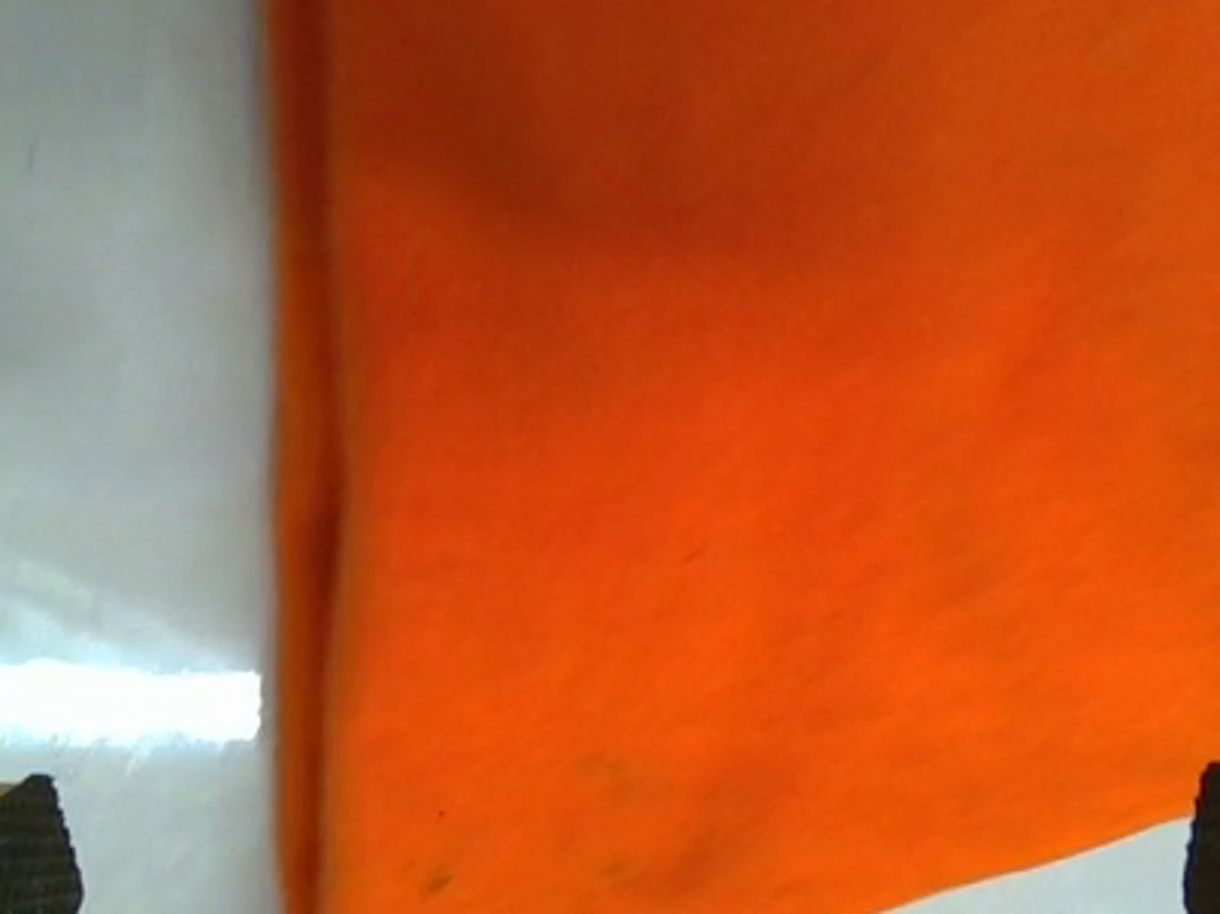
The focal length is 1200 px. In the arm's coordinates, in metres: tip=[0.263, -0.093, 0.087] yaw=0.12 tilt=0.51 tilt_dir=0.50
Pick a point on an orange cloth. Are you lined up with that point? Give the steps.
Orange cloth: at (927, 158)
Going straight down, the gripper lands at: (399, 574)
Gap right in the image ≈ 0.078 m
Gap up in the image ≈ 0.046 m
Image right, in the arm's axes = (cos(yaw), sin(yaw)) = (cos(0.12), sin(0.12)) = (0.993, 0.120)
Image up, in the arm's axes = (-sin(yaw), cos(yaw)) = (-0.120, 0.993)
Move = gap right × image right + gap up × image up = 0.078 × (0.993, 0.120) + 0.046 × (-0.120, 0.993) = (0.072, 0.055) m
Target = tip + move = (0.263, -0.093) + (0.072, 0.055) = (0.335, -0.038) m
Length of the move = √(0.072² + 0.055²) = 0.091 m
Lined up (within 0.02 m)? 0.091 ≥ 0.02, so no
